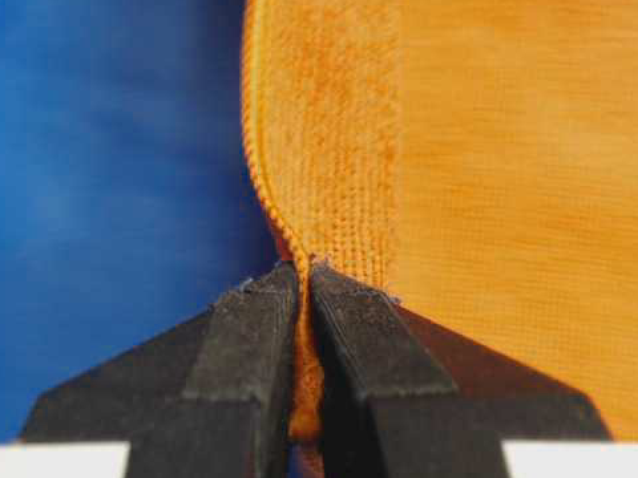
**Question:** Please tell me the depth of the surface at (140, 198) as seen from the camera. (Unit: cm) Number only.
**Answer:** 25.0

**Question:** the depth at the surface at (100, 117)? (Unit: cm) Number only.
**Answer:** 25.7

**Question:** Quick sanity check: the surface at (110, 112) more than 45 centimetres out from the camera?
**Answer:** No.

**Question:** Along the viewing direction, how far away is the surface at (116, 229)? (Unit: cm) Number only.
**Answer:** 24.6

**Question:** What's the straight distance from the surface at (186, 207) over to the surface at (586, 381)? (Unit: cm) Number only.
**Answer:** 12.1

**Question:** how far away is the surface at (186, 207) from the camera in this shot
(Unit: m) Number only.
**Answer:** 0.250

